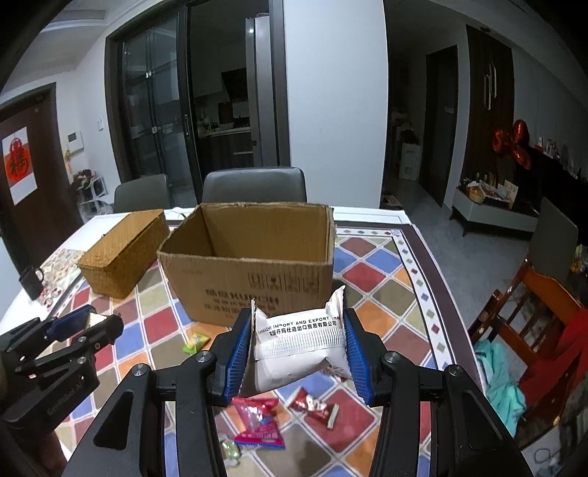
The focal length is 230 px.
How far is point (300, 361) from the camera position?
3.32 inches

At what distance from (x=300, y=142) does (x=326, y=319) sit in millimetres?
1350

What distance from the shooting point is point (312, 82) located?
3.346 feet

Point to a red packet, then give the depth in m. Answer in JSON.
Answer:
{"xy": [316, 406], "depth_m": 0.224}

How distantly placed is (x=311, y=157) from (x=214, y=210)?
108.9 cm

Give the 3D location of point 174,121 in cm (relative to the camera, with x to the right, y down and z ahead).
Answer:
(-92.5, -99.2, 131.2)

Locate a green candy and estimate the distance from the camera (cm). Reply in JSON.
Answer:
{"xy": [197, 341], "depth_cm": 30.4}

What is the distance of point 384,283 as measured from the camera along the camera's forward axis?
0.411 meters

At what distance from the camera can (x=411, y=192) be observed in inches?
106.68

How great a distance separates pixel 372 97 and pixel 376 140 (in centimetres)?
27.7

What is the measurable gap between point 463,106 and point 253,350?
2.724 m

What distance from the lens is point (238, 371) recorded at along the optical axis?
7.3cm

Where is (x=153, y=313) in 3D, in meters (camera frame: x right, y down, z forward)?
(-0.276, 0.116, 0.362)

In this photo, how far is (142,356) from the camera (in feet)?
0.933

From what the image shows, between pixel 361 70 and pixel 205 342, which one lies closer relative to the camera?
pixel 205 342

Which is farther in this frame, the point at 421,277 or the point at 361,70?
the point at 361,70

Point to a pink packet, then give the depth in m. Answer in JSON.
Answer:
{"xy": [257, 422], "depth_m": 0.197}

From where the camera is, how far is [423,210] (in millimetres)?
2266

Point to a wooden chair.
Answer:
(529, 305)

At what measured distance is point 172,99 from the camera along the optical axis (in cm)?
120.5

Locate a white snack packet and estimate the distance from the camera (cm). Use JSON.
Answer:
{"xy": [300, 345], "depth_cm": 8.7}

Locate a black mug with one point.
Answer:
[31, 281]

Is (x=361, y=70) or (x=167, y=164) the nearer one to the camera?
(x=361, y=70)
